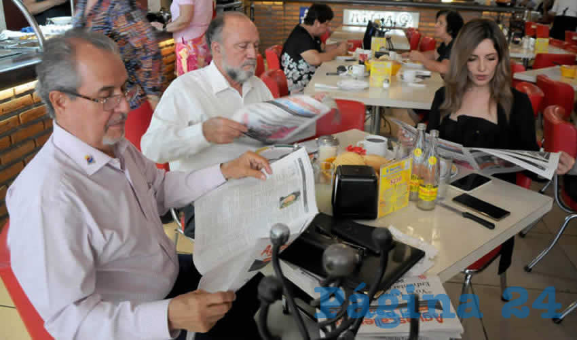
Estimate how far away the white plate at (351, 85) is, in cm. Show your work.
Edge pixels: (336, 84), (368, 84)
Actual size ≈ 24.0 cm
Size in the image = 368 − 336 = 32 px
Focal length ≈ 430 px
Distance = focal length × actual size ÷ size in the image = 430 × 24.0 ÷ 32 = 322.5 cm
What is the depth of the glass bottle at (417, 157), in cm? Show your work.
Edge pixels: (421, 123), (412, 201)
Actual size ≈ 28.1 cm
Size in the image = √((421 − 412)² + (201 − 123)²) = 79 px
Distance = focal length × actual size ÷ size in the image = 430 × 28.1 ÷ 79 = 152.9 cm
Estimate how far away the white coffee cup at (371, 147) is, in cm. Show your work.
Edge pixels: (358, 142), (388, 147)
Actual size ≈ 12.9 cm
Size in the image = √((388 − 358)² + (147 − 142)²) = 30 px
Distance = focal length × actual size ÷ size in the image = 430 × 12.9 ÷ 30 = 184.9 cm
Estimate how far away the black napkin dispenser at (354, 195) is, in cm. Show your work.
Edge pixels: (354, 165), (354, 219)
Actual size ≈ 17.2 cm
Size in the image = 219 − 165 = 54 px
Distance = focal length × actual size ÷ size in the image = 430 × 17.2 ÷ 54 = 137.0 cm
